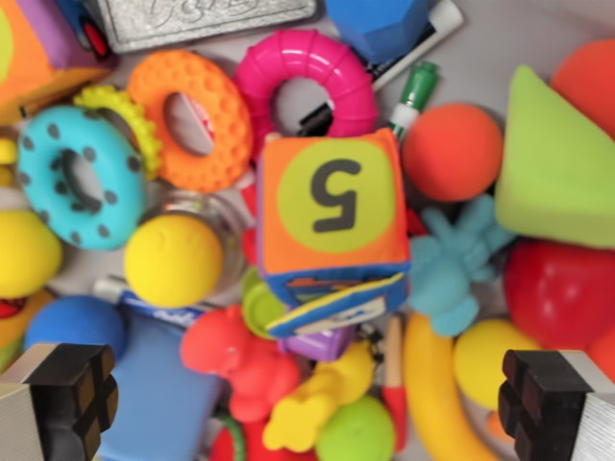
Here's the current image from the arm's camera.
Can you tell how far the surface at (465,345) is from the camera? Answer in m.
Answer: Maybe 0.348 metres.
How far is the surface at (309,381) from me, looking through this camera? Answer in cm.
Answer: The depth is 33.7 centimetres.
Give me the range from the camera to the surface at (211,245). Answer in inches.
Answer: About 12.6 inches.
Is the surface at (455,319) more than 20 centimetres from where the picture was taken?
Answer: yep
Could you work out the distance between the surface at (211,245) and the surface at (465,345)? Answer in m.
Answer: 0.191 metres
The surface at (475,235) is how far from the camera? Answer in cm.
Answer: Looks like 32.1 centimetres.
